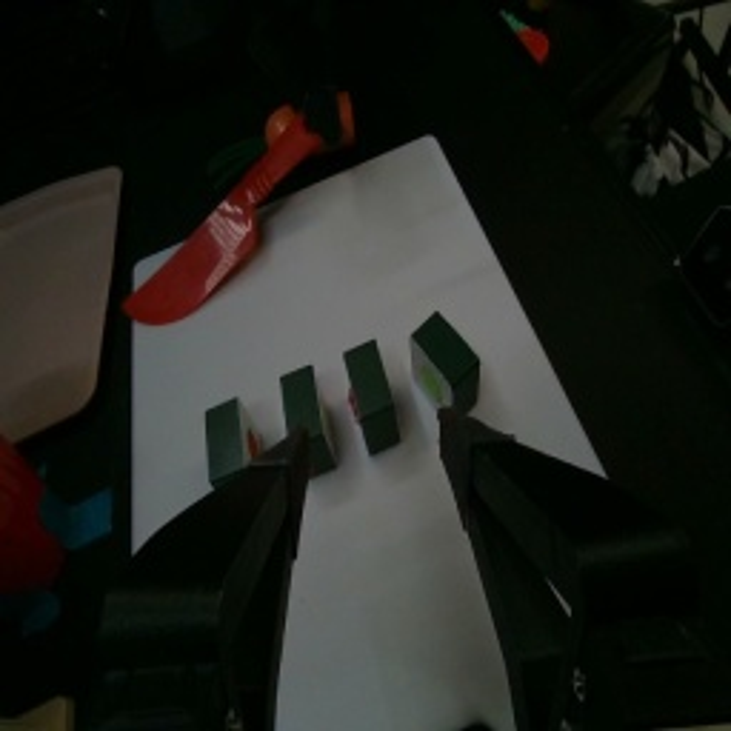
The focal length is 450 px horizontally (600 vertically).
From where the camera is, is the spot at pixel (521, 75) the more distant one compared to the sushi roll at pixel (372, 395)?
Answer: yep
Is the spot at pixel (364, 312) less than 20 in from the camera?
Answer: yep
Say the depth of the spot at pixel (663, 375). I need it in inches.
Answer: around 10.6 in
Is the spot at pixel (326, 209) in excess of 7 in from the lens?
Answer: yep
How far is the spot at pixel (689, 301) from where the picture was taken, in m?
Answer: around 0.281 m
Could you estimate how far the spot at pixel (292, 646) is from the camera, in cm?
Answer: around 23.8 cm
